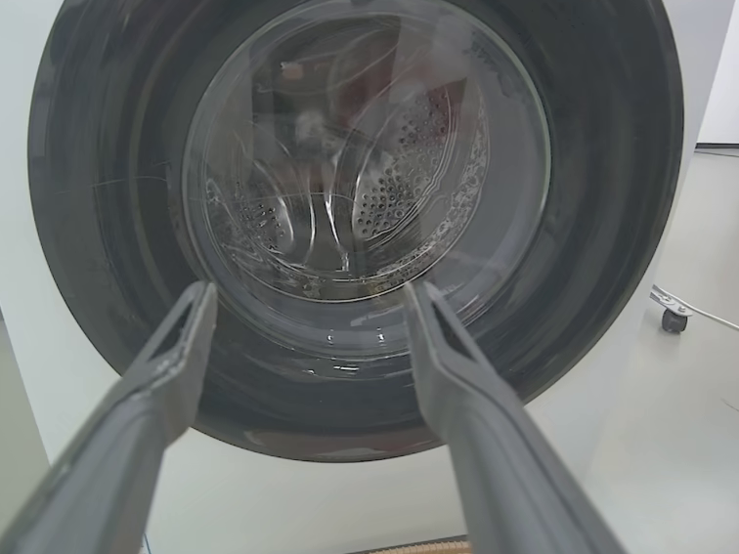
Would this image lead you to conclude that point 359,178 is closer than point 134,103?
No

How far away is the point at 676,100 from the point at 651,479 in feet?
2.274

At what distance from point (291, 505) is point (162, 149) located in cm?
41.7

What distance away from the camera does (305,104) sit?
0.376 metres

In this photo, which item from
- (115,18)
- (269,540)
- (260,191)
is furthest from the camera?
(269,540)

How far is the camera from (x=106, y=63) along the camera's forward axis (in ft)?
0.950

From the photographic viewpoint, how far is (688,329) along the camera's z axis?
51.14 inches

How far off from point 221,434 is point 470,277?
0.279 meters

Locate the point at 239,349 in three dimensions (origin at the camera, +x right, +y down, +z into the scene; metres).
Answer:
(-0.117, 0.065, 0.419)

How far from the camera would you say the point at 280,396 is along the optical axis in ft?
1.425

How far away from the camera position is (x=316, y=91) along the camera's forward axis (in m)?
0.372

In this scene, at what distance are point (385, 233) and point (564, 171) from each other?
159mm

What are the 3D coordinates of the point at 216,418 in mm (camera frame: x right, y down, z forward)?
(-139, 129, 420)

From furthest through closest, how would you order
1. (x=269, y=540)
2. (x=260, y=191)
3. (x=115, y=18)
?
(x=269, y=540)
(x=260, y=191)
(x=115, y=18)

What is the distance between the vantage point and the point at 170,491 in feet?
1.601

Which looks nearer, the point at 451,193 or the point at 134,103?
the point at 134,103

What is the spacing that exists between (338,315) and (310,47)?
0.765 feet

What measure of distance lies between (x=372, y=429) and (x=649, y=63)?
0.375 m

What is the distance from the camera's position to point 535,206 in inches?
17.46

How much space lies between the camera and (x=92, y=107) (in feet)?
0.980

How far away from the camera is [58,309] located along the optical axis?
1.227 feet

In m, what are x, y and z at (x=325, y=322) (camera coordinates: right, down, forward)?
(-0.042, 0.043, 0.451)

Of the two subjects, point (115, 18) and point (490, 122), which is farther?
point (490, 122)
